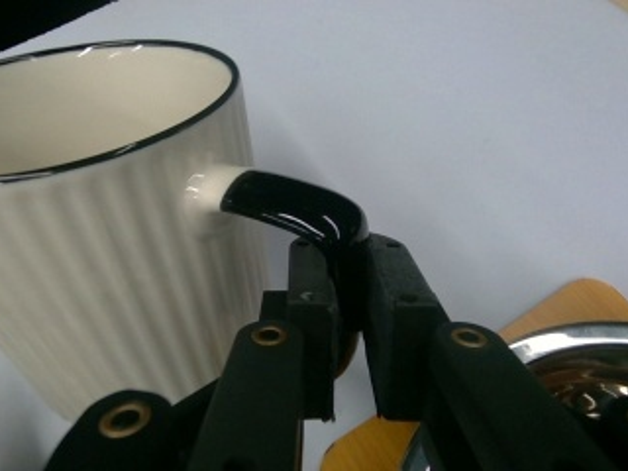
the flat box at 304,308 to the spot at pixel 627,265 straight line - Not in the image.
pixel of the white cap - No white cap in view.
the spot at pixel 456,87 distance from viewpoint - 23.2 centimetres.
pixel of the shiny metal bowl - 611,369
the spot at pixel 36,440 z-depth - 16.4 centimetres.
